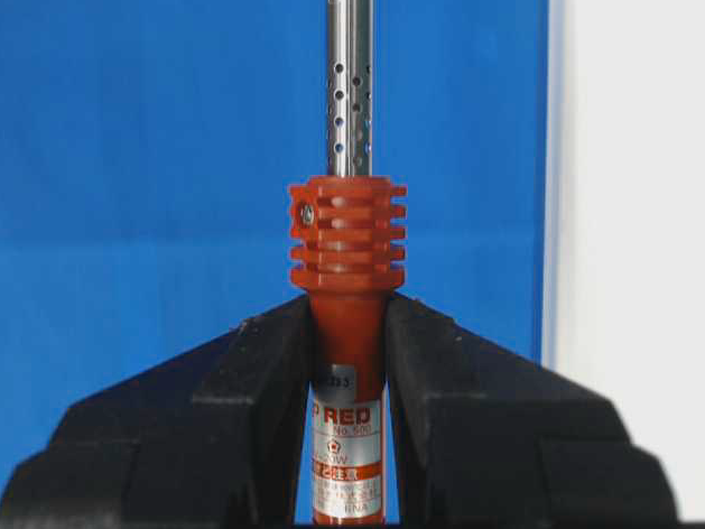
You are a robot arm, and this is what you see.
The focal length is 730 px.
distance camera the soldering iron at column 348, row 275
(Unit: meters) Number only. 0.145
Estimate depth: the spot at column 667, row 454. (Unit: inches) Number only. 13.9
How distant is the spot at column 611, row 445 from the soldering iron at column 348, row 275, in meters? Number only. 0.076
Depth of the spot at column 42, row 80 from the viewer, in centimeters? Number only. 28.3
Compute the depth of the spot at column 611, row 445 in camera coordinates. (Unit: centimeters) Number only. 7.6
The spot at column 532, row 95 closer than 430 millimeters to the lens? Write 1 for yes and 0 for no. 1
